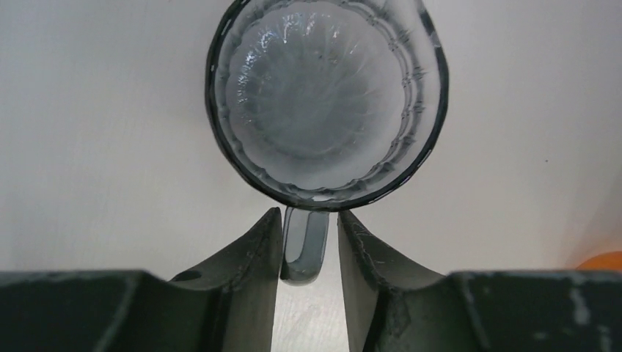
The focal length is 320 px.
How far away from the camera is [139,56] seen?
7.11 inches

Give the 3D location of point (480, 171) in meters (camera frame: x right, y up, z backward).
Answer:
(0.112, 0.004, -0.210)

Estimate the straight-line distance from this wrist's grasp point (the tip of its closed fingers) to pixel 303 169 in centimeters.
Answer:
5.5

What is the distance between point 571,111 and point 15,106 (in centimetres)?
34.5

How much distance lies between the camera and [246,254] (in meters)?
0.09

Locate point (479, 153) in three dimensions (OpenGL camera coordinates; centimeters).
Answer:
(11.0, 1.6, -20.8)

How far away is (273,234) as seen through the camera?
0.364ft

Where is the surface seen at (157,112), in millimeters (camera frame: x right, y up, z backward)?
(-93, 39, -187)

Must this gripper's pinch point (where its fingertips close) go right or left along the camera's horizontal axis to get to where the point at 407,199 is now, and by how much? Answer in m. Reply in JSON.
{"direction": "right", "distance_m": 0.065}

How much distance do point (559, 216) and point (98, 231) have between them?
0.31m

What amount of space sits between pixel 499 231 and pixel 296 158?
0.496 ft

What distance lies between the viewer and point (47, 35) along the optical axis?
0.17m

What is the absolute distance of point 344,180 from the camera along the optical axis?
7.97 inches

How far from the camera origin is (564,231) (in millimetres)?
223

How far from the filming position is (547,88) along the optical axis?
8.00 inches

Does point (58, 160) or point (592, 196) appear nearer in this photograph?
point (58, 160)

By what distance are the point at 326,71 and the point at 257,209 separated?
9.6cm

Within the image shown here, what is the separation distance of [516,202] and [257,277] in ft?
0.68

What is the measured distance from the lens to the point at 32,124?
0.18 m

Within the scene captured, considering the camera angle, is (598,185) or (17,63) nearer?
(17,63)

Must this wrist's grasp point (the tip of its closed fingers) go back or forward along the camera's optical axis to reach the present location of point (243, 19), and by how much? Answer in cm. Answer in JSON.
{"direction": "back", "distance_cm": 5.2}

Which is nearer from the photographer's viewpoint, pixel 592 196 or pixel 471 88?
pixel 471 88

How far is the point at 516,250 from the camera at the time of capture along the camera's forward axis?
0.22 meters

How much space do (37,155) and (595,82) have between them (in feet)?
1.16

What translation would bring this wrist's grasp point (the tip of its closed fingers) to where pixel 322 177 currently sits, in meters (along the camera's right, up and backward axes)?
(0.008, 0.017, -0.052)
